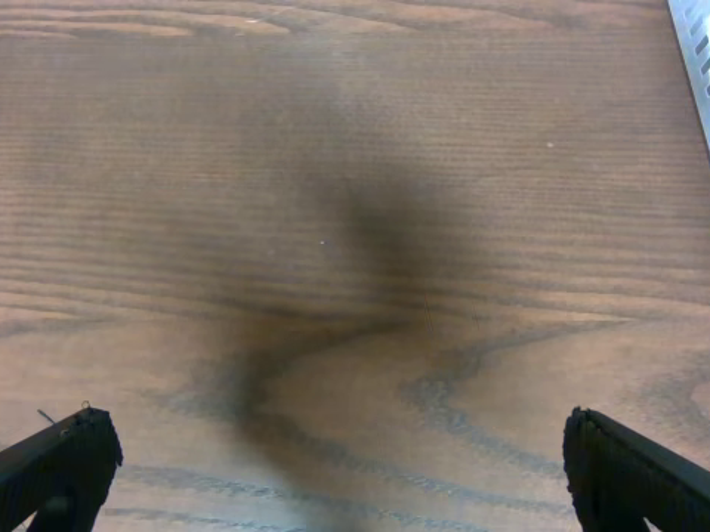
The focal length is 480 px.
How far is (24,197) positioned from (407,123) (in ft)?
0.711

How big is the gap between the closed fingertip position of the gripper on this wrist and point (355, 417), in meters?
0.130

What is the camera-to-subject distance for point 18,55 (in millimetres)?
287

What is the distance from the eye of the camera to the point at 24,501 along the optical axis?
6.9cm

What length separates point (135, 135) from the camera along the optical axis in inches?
10.58

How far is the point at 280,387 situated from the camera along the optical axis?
0.224 metres

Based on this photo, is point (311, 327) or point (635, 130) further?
point (635, 130)

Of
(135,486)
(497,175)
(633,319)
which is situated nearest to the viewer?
(135,486)

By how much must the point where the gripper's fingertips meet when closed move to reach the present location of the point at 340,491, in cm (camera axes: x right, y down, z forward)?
(-0.1, 6.5, 11.5)

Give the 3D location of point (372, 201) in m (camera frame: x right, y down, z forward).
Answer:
(0.009, -0.034, 0.255)

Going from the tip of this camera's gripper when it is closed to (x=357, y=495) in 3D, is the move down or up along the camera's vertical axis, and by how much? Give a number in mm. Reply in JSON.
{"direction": "down", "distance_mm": 66}

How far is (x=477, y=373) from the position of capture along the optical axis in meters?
0.227

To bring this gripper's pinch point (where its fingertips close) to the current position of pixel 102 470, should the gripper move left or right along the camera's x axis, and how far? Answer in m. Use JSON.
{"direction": "left", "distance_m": 0.044}

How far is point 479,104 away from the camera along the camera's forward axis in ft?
0.903

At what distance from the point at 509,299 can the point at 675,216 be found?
10.0cm

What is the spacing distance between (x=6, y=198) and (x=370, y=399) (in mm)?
225

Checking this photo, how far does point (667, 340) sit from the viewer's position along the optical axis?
0.760 ft

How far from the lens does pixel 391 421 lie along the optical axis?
0.219 m

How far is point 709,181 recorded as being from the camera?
26.0 centimetres

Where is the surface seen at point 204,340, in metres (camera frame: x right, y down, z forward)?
(-0.073, 0.036, 0.231)

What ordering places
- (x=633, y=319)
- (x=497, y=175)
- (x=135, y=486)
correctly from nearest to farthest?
(x=135, y=486)
(x=633, y=319)
(x=497, y=175)

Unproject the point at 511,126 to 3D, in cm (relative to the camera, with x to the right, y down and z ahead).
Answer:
(8.6, -7.8, 27.0)

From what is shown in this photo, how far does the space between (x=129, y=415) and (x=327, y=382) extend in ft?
0.308

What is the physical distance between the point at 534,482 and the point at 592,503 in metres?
0.140

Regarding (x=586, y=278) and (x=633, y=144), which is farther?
(x=633, y=144)

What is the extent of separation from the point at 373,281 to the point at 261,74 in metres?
0.144
